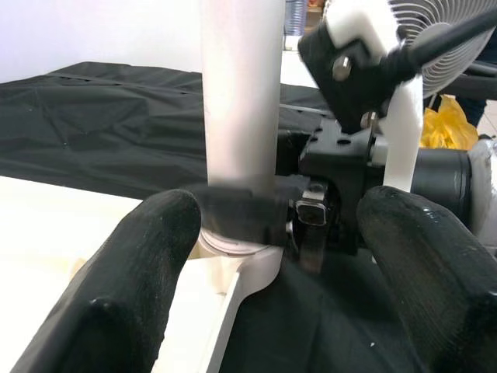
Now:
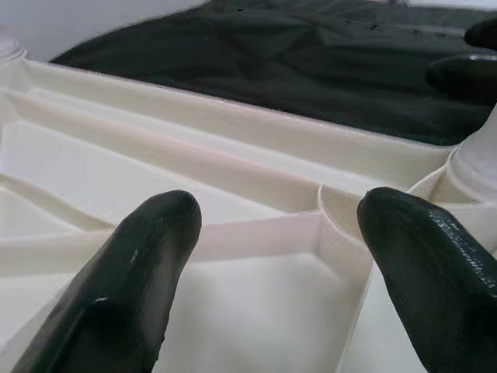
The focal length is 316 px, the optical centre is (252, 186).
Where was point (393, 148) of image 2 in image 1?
hidden
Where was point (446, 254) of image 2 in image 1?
on the gripper
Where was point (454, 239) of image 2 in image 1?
on the gripper
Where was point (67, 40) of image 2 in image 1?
out of view
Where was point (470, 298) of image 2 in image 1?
on the gripper
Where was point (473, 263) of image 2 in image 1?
on the gripper
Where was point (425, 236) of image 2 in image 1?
on the gripper
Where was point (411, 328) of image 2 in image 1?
on the gripper
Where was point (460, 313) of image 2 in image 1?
on the gripper
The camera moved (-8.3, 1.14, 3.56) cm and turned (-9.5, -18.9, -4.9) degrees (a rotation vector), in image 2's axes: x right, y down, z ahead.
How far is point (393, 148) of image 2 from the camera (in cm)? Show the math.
In image 1: hidden, so can't triangulate
Depth ~ 16.0 cm
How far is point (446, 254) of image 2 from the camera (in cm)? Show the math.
In image 1: it moves with the camera, so can't triangulate
Depth ~ 6.2 cm
